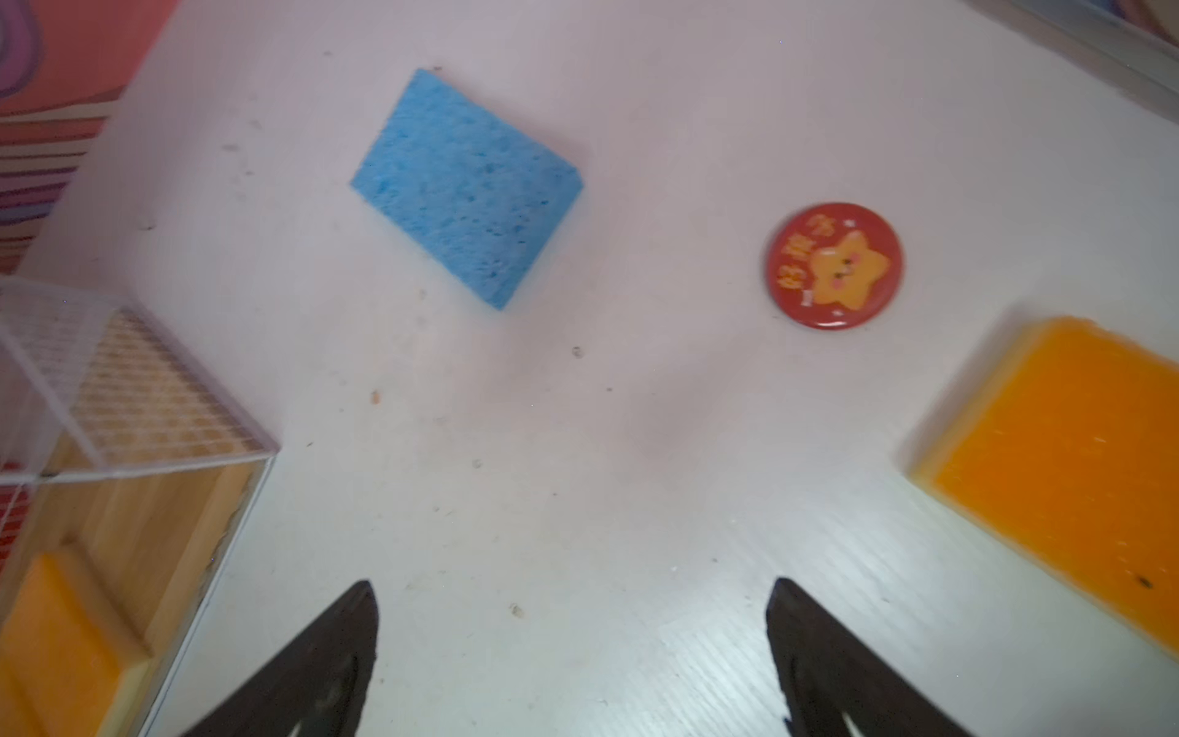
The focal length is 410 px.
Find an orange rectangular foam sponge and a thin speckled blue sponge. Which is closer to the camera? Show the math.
Orange rectangular foam sponge: at (1054, 462), depth ≈ 13.7 cm
Thin speckled blue sponge: at (473, 188), depth ≈ 21.7 cm
Depths: 13.7 < 21.7
Answer: orange rectangular foam sponge
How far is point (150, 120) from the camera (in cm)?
34.2
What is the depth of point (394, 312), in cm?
24.6
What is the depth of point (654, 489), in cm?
19.1
